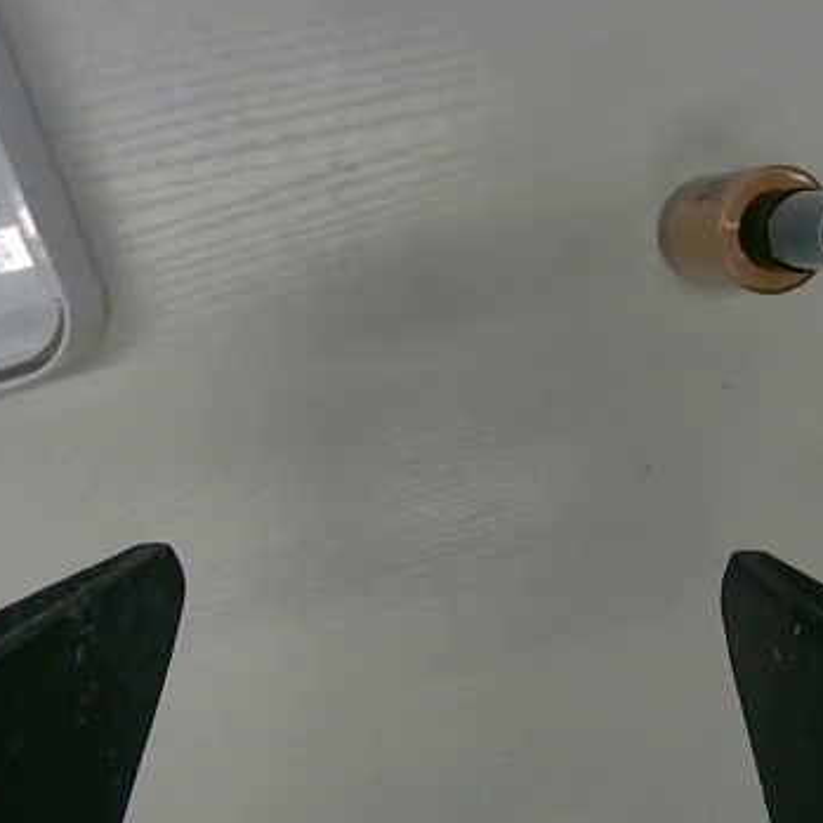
Input: To get the tray near x=71, y=317 out of the picture by the longest sideways route, do I slide it right or left?
Output: right
Input: In a list sorted by decreasing x-coordinate, would an object exactly at the image centre come before or after the bottle near x=744, y=229?
Output: after
